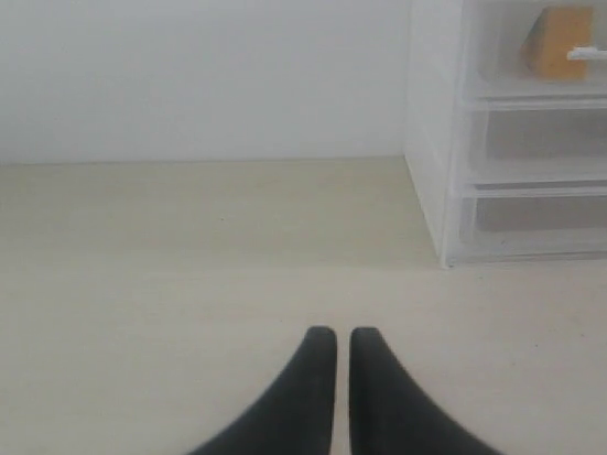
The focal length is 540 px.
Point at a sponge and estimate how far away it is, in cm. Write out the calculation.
Position in the image: (561, 42)
Edges: (523, 44), (591, 44)
Span in the image = 591 - 523 = 68 px
Real span ~ 4.9 cm
Depth = focal length * real span / span in the image = 540 * 4.9 / 68 = 38.9 cm
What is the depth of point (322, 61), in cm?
61.8
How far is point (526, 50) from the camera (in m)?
0.399
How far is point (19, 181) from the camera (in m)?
0.650
